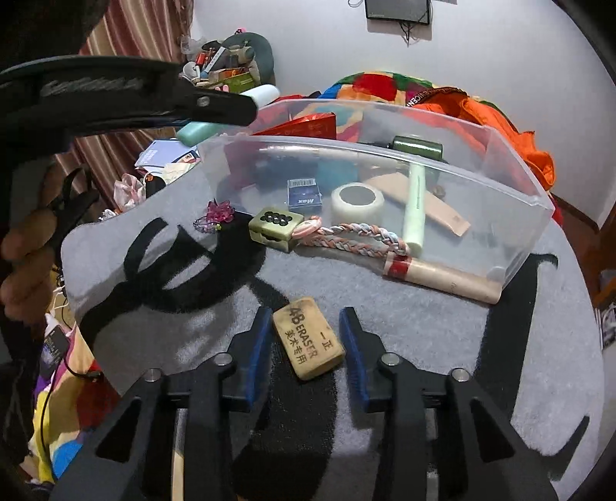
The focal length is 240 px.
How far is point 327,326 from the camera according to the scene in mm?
109

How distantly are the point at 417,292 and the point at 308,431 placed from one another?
99mm

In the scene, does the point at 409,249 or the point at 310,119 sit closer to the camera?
the point at 409,249

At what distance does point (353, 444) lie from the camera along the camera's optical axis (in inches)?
3.04

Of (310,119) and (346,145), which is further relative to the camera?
(310,119)

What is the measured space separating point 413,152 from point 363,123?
0.072m

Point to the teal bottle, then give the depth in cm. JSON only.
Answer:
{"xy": [194, 130], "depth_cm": 10.6}

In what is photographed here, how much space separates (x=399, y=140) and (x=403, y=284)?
0.505 feet

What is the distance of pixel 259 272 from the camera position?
0.153 metres

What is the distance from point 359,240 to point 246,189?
0.308ft

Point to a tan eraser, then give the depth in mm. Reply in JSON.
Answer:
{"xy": [308, 340], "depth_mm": 105}

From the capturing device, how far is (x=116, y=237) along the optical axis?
200 mm

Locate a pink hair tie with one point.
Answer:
(216,216)

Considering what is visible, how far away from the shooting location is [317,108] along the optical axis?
0.246m

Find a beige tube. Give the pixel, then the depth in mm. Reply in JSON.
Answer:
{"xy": [442, 279], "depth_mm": 126}

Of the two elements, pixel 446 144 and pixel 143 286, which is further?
pixel 446 144

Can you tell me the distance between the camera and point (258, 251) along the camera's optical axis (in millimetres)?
167

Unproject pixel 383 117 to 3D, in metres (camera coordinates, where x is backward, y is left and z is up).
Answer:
(-0.218, -0.088, 0.151)

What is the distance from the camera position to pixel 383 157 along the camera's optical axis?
10.8cm

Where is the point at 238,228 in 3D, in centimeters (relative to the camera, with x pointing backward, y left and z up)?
(-18.7, 5.3, 2.2)

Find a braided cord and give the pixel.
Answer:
[353,237]

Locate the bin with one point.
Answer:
(511,193)

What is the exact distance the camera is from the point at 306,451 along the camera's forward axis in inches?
3.01
